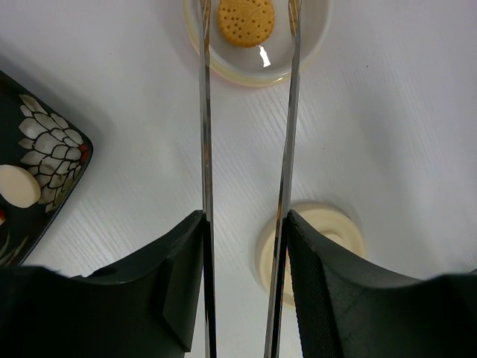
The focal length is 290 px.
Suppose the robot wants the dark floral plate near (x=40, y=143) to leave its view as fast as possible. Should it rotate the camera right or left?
right
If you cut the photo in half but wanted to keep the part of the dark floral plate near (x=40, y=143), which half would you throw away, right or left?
right
